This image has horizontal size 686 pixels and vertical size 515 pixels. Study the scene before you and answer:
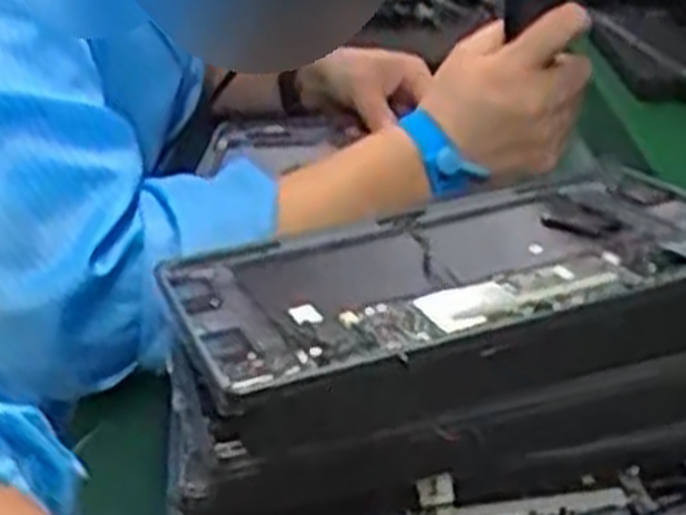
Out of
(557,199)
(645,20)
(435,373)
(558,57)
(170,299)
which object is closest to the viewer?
(435,373)

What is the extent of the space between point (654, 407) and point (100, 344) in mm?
282

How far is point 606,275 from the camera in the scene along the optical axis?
46.3 cm

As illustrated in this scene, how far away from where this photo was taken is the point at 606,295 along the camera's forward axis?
1.473 feet

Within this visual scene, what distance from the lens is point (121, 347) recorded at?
0.599 metres

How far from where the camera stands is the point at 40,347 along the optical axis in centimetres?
58.4

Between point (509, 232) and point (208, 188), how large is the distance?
17.9cm

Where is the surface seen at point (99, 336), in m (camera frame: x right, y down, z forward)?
(-0.124, 0.040, 0.587)

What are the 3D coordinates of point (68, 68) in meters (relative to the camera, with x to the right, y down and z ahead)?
(-0.144, -0.099, 0.607)

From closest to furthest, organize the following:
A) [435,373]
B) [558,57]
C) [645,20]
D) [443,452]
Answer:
[435,373], [443,452], [558,57], [645,20]

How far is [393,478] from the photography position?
0.456 metres

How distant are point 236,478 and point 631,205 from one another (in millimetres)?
243

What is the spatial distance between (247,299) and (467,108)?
0.254m

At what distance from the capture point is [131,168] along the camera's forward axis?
605mm

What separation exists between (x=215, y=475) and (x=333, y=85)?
1.720 ft

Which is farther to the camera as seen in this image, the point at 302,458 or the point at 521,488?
the point at 521,488

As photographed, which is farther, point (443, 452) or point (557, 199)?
point (557, 199)

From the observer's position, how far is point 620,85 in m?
1.005

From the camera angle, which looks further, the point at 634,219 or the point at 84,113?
the point at 84,113

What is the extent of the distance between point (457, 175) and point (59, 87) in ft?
0.750

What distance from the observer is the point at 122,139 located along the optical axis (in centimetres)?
61.7

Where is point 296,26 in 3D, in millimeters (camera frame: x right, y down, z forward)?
(-35, -178, 883)

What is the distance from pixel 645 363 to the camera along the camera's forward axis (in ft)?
1.482
